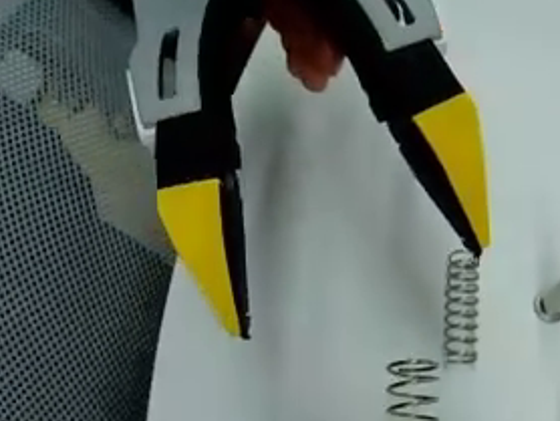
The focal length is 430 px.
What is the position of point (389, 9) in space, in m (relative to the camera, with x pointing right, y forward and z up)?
(0.031, 0.131, 0.070)

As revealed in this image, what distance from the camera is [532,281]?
0.180 m

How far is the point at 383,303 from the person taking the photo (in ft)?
0.640

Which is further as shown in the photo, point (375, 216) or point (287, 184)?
point (287, 184)

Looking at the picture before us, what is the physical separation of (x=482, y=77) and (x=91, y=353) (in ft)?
0.974

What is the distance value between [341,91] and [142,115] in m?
0.176

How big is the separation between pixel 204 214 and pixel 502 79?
0.233 m

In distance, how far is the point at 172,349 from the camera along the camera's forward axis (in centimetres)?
21.5

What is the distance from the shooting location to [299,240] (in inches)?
8.90

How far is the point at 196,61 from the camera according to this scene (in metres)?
0.133

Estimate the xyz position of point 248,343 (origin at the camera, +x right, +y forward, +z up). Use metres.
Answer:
(-0.017, 0.204, -0.064)

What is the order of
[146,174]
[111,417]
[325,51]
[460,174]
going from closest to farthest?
[460,174] < [325,51] < [111,417] < [146,174]

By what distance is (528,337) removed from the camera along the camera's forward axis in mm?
166

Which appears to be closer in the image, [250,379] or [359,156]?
[250,379]

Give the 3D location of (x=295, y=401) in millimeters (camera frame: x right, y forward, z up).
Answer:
(4, 182, -86)

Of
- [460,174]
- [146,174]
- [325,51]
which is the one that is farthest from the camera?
[146,174]

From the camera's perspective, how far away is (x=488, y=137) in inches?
9.15

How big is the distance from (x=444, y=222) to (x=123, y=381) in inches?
7.96

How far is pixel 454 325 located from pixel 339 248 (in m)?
0.070

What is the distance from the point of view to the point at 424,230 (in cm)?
21.0

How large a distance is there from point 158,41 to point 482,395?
7.62 inches

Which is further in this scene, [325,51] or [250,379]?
[250,379]

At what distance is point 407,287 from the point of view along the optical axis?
19.6 centimetres
